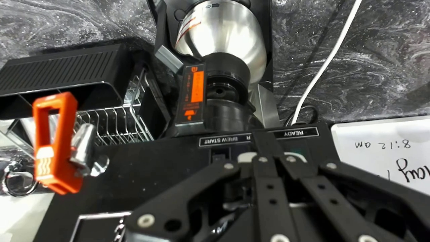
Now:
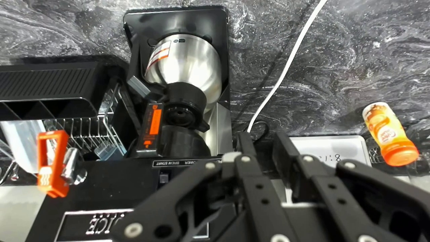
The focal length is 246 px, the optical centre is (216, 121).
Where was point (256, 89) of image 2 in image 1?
[303, 65]
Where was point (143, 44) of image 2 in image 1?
[170, 16]
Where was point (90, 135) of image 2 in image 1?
[118, 133]
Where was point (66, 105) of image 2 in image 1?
[88, 96]
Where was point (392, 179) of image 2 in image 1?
on the gripper
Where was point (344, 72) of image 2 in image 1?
[417, 32]
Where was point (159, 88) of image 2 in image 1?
[192, 62]
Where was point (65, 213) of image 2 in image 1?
[79, 217]
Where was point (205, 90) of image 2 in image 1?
[248, 63]
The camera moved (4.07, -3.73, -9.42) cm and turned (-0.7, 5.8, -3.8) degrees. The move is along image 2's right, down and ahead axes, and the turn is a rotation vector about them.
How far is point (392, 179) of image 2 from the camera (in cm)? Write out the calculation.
In image 1: it moves with the camera, so can't triangulate
Depth by eye ≈ 10.9 cm
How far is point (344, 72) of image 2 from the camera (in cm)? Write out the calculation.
In image 1: (417, 32)
Lens distortion: small
With the camera's turn undone = (417, 32) rotated by (0.7, -5.8, 3.8) degrees = (384, 47)
Disparity in x = 384 - 344 = 40 px
Pixels from centre = 384 - 216 = 168 px
Depth = (focal length · move right - pixels from centre · move ahead) / disparity = (246 · 4.07 - 168 · (-9.42)) / 40 = (1001.22 - (-1582.56)) / 40 = 2583.78 / 40 = 64.6 cm
